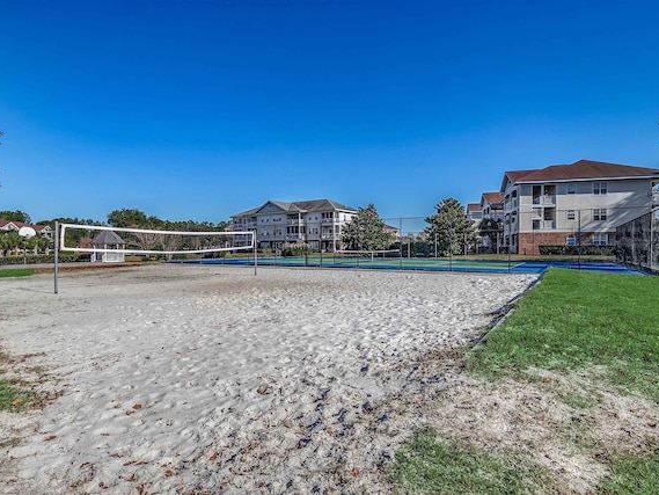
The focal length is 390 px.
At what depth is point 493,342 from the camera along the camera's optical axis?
15.3 feet

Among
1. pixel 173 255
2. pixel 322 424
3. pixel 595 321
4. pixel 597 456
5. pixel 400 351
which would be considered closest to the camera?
pixel 597 456

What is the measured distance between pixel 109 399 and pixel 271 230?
56.6 m

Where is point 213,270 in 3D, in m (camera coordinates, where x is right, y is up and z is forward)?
(-6.17, -1.24, 20.55)

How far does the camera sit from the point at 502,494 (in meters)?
1.92

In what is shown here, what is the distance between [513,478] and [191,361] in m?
3.47

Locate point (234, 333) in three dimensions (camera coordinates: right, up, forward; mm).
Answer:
(-1431, -1289, 5819)

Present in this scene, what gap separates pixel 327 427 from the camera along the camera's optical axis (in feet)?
9.07

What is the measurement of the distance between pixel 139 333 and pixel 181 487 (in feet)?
14.2

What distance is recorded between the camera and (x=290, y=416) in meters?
2.96

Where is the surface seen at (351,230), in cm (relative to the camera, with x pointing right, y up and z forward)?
(252, 201, 4547)

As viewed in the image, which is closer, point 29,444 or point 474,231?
point 29,444

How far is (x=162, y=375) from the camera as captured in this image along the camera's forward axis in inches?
155

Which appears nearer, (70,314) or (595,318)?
(595,318)

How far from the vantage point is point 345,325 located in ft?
20.6

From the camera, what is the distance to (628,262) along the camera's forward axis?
19410mm

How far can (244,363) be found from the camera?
170 inches

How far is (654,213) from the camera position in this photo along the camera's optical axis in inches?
563

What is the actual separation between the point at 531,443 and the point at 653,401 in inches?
52.5

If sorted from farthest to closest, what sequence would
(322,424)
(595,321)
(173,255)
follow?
(173,255)
(595,321)
(322,424)

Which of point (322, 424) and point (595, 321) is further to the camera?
point (595, 321)

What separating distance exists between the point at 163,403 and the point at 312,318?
382cm

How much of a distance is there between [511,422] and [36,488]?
2.90m
